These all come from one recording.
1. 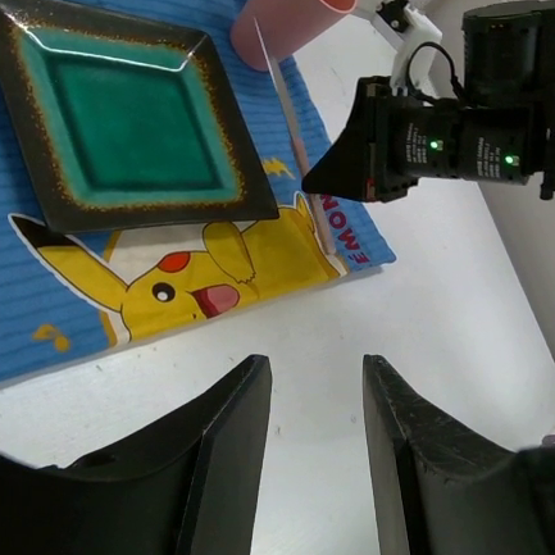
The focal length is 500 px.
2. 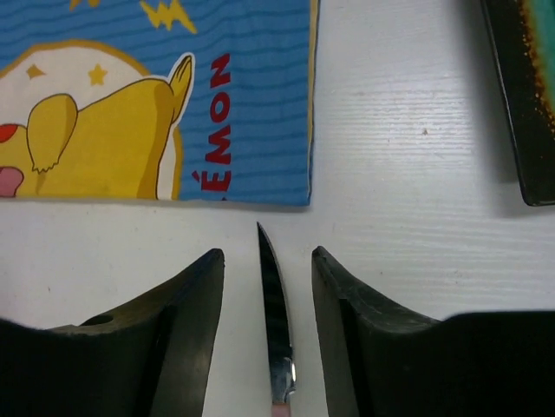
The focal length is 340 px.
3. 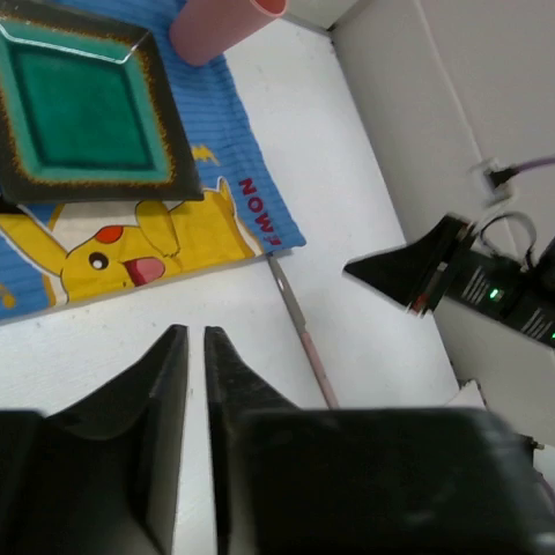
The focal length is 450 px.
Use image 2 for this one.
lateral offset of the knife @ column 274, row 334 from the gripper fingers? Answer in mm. 2 right
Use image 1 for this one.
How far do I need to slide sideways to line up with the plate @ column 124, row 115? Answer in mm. 167 left
